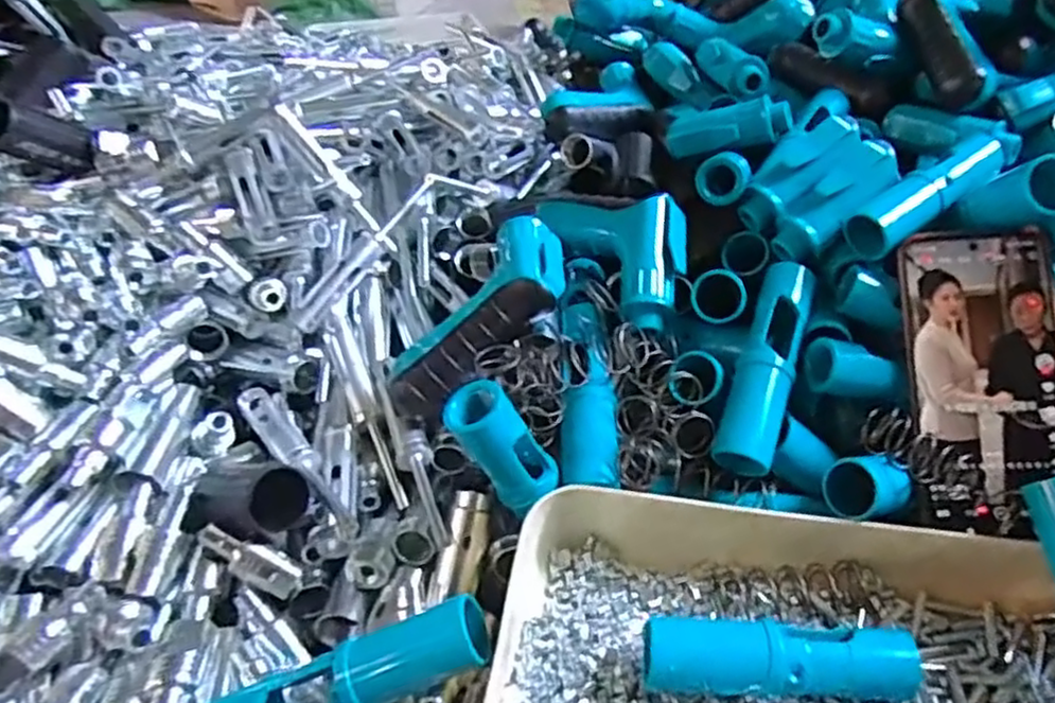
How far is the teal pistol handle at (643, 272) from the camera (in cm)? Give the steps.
Opposite edges: (551, 200), (661, 330)
Physical size ≈ 10.4 cm
Apparent size = √((661 − 551)² + (330 − 200)²) = 170 px
Focal length ≈ 740 px
Distance = focal length × physical size ÷ apparent size = 740 × 10.4 ÷ 170 = 45.3 cm
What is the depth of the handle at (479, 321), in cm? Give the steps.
Opposite edges: (552, 232), (405, 418)
Physical size ≈ 13.6 cm
Apparent size = √((552 − 405)² + (418 − 232)²) = 237 px
Distance = focal length × physical size ÷ apparent size = 740 × 13.6 ÷ 237 = 42.5 cm
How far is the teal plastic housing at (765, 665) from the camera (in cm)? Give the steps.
Opposite edges: (644, 654), (921, 665)
Physical size ≈ 12.2 cm
Apparent size = √((921 − 644)² + (665 − 654)²) = 277 px
Distance = focal length × physical size ÷ apparent size = 740 × 12.2 ÷ 277 = 32.6 cm
